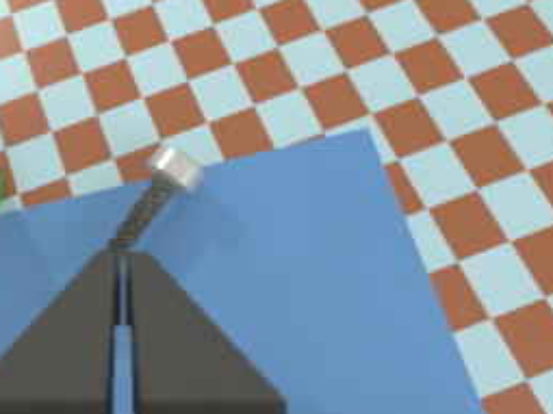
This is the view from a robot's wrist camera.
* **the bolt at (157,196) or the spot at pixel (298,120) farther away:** the spot at pixel (298,120)
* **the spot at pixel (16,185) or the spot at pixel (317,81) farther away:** the spot at pixel (317,81)
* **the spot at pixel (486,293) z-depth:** 314 millimeters
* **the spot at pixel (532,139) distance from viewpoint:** 338 millimeters
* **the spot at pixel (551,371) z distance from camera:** 313 millimeters
